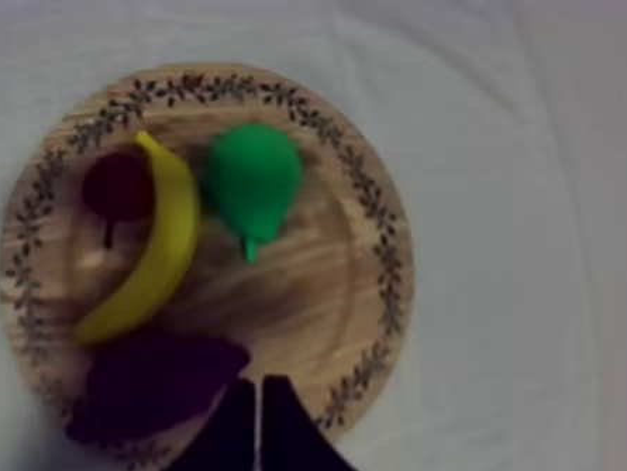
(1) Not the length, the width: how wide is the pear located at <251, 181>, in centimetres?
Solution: 7.0 centimetres
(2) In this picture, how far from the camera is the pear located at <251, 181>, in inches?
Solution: 14.0 inches
